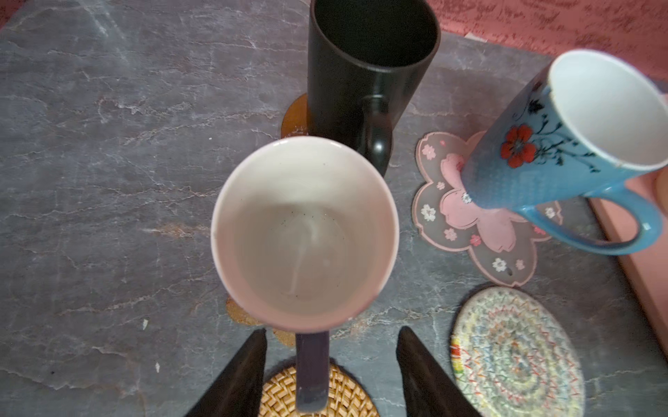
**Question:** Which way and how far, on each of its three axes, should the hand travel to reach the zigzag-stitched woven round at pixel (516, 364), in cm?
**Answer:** Move 14.3 cm to the right, 9.4 cm down and 4.8 cm forward.

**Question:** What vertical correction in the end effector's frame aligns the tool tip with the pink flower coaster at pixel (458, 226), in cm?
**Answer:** The gripper's vertical error to the pink flower coaster at pixel (458, 226), expressed in its own frame, is 2.6 cm down.

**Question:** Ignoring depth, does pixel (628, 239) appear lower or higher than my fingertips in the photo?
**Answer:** In the photo, pixel (628, 239) appears higher than the fingertips.

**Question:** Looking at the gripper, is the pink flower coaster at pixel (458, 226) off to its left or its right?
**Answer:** Hmm, right.

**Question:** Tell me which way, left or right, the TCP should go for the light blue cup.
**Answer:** Right.

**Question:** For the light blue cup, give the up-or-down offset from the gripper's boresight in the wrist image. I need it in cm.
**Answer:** 6.3 cm up relative to the gripper axis.

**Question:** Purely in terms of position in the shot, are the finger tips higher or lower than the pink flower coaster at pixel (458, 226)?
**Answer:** In the shot, the finger tips appear lower than the pink flower coaster at pixel (458, 226).

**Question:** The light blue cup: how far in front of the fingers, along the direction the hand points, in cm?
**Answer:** Approximately 6.8 cm.

